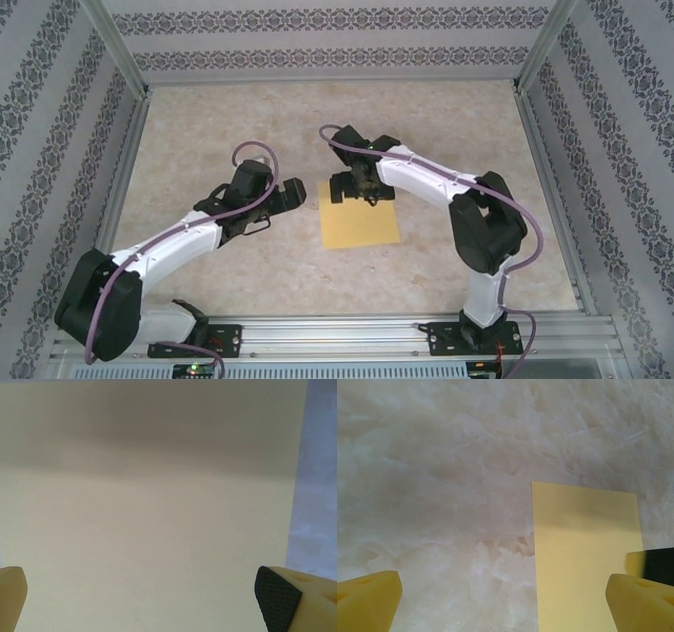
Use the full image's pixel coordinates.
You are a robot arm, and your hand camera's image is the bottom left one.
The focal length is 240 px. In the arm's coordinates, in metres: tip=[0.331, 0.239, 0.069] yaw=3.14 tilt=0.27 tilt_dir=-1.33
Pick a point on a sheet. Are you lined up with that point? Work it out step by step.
Sheet: at (141, 491)
Spot straight below the gripper: (148, 525)
Error right in the image ≈ -0.004 m
Error up in the image ≈ 0.022 m
Image right, in the arm's axes = (cos(yaw), sin(yaw)) = (cos(3.14), sin(3.14)) = (-1.000, 0.002)
Image up, in the arm's axes = (-sin(yaw), cos(yaw)) = (-0.002, -1.000)
Move = error right * image right + error up * image up = -0.004 * (-1.000, 0.002) + 0.022 * (-0.002, -1.000) = (0.004, -0.022) m
New position = tip + move = (0.331, 0.239) + (0.004, -0.022) = (0.335, 0.217) m
Distance to move = sqrt(0.004^2 + (-0.022)^2) = 0.022 m
Lined up (within 0.02 m)? 0.022 >= 0.02, so no
